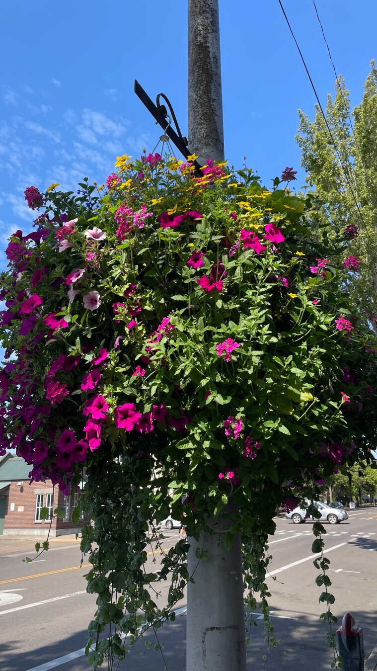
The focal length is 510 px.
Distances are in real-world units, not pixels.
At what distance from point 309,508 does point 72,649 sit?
5969mm

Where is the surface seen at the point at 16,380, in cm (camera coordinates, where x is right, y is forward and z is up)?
(-61, 179, -16)

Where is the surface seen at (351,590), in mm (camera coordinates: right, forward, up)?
(3354, 10445, -5234)

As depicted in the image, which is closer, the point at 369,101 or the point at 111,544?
the point at 111,544

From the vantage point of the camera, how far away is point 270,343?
166 cm

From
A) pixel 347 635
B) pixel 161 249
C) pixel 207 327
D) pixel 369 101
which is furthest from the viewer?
pixel 369 101

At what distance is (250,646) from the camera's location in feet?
22.1

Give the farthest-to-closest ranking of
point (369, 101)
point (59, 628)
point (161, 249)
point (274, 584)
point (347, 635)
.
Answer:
point (369, 101), point (274, 584), point (59, 628), point (347, 635), point (161, 249)

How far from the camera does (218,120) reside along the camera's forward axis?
2520 millimetres

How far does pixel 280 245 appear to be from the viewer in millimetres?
1879

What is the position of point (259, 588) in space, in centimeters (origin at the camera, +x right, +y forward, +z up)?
(36, 263, -130)

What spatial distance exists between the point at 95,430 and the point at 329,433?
802mm

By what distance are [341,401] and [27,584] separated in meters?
12.6

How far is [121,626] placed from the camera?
1.75 meters

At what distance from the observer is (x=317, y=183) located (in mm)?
15797

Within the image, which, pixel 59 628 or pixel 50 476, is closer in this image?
pixel 50 476

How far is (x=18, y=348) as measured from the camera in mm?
1857

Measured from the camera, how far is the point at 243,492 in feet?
4.93

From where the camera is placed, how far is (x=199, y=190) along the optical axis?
1.93 m

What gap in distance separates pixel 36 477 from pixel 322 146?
16131mm

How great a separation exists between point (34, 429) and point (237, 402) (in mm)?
724

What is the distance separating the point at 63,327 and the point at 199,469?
2.14 feet

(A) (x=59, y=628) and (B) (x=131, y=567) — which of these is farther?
(A) (x=59, y=628)
